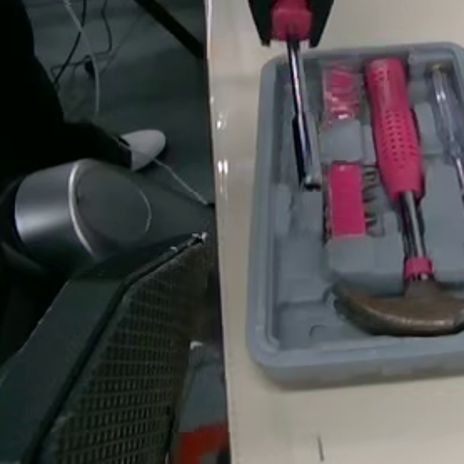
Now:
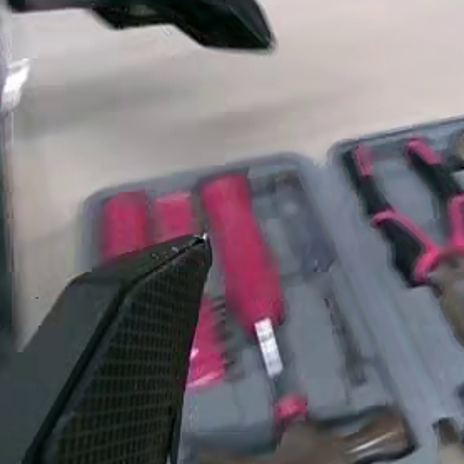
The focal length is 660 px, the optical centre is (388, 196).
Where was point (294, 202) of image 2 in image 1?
[446, 90]
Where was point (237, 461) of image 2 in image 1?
[369, 300]
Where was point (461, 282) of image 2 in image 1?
out of view
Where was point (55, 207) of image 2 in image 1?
[241, 66]
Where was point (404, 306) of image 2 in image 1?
out of view
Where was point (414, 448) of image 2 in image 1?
out of view
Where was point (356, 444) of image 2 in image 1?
out of view
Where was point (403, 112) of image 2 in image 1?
out of view
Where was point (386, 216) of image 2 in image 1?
out of view
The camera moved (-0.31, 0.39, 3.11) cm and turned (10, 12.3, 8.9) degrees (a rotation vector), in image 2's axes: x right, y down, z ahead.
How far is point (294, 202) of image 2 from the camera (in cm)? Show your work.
In image 1: (446, 90)
Lens distortion: small
Without the rotation = (446, 90) rotated by (-10, -12.3, -8.9) degrees = (296, 209)
Parallax in y = 209 - 202 = 7 px, too small to triangulate
Depth ≈ 33.3 cm
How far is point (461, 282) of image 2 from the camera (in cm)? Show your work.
In image 1: out of view, so can't triangulate
Depth ≈ 28.4 cm
